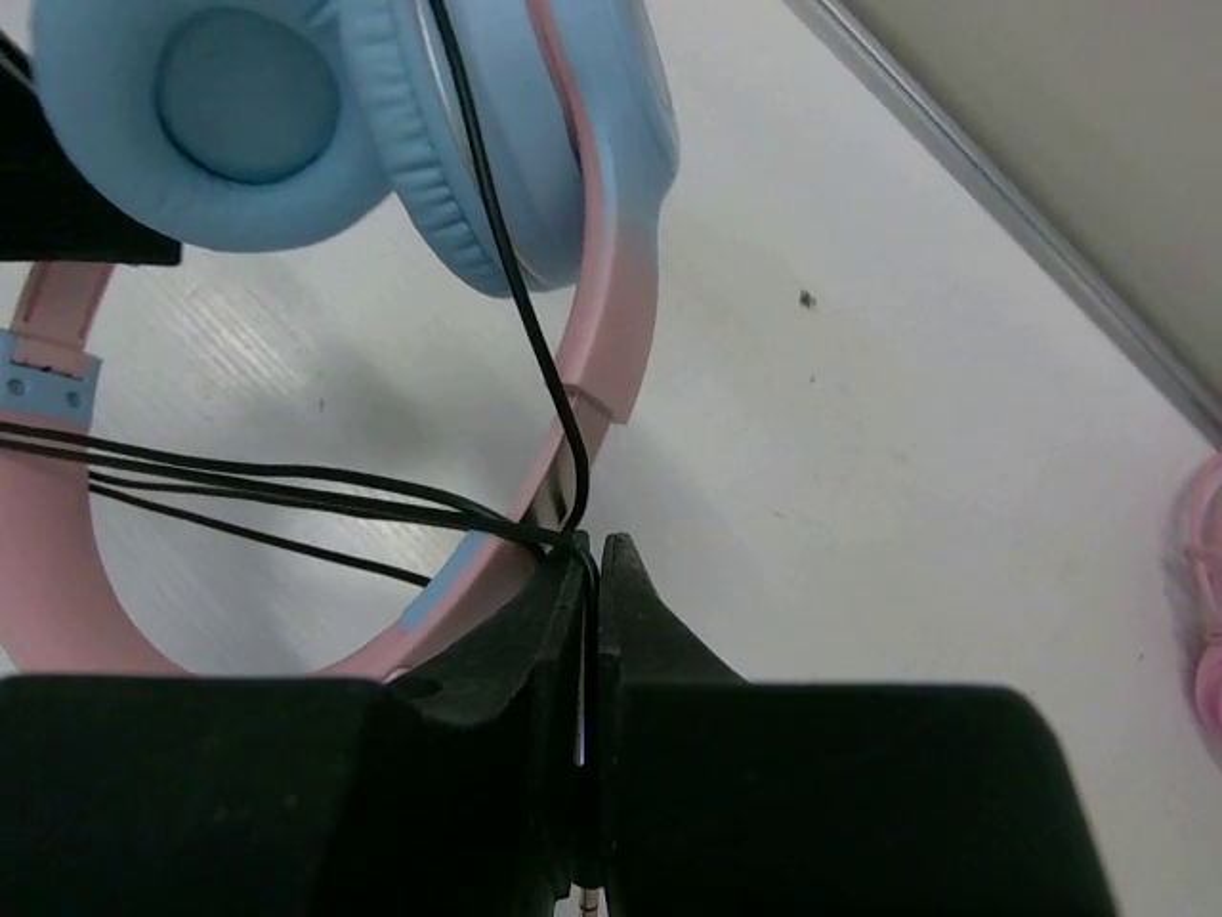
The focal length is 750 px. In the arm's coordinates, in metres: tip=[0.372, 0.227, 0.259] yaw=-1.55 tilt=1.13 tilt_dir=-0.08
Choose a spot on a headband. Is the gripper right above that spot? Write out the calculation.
Headband: pixel (58, 574)
Going straight down, the gripper lands at: (517, 607)
Error right in the picture ≈ -0.132 m
Error up in the picture ≈ -0.001 m
Picture right, in the arm's axes = (cos(yaw), sin(yaw)) = (cos(-1.55), sin(-1.55)) = (0.021, -1.000)
Picture up, in the arm's axes = (-sin(yaw), cos(yaw)) = (1.000, 0.021)
Move = error right × picture right + error up × picture up = -0.132 × (0.021, -1.000) + (-0.001) × (1.000, 0.021) = (-0.004, 0.132) m
Target = tip + move = (0.372, 0.227) + (-0.004, 0.132) = (0.368, 0.359) m
Distance to move = √((-0.004)² + 0.132²) = 0.132 m
Lined up (within 0.02 m)? 0.132 ≥ 0.02, so no
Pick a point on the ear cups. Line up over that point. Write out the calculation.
Ear cups: pixel (344, 115)
Going straight down, the gripper lands at: (517, 607)
Error right in the picture ≈ -0.060 m
Error up in the picture ≈ 0.100 m
Picture right, in the arm's axes = (cos(yaw), sin(yaw)) = (cos(-1.55), sin(-1.55)) = (0.021, -1.000)
Picture up, in the arm's axes = (-sin(yaw), cos(yaw)) = (1.000, 0.021)
Move = error right × picture right + error up × picture up = -0.060 × (0.021, -1.000) + 0.100 × (1.000, 0.021) = (0.099, 0.062) m
Target = tip + move = (0.372, 0.227) + (0.099, 0.062) = (0.471, 0.289) m
Distance to move = √(0.099² + 0.062²) = 0.117 m
Lined up before the move (within 0.02 m)? 0.117 ≥ 0.02, so no
